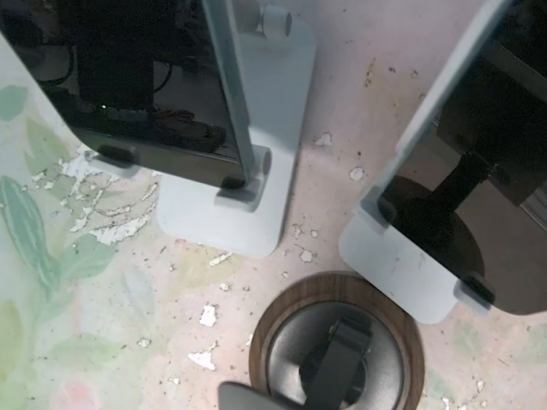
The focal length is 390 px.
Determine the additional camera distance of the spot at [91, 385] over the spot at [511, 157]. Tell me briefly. The gap is 0.156m.
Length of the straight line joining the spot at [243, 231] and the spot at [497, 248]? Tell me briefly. Approximately 0.126m.
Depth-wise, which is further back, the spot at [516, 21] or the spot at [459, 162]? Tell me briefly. The spot at [459, 162] lies farther out.
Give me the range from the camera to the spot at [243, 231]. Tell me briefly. The camera is 0.209m from the spot at [243, 231].
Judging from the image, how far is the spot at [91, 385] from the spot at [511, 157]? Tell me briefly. My estimate is 0.251m.
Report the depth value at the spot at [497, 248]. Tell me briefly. 0.118m, roughly.
